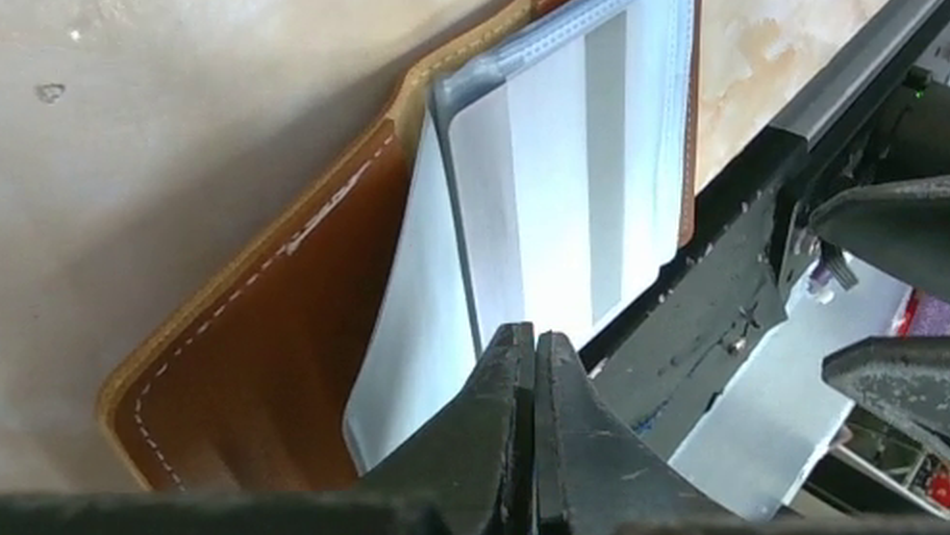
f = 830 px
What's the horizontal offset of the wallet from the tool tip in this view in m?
Left by 0.048 meters
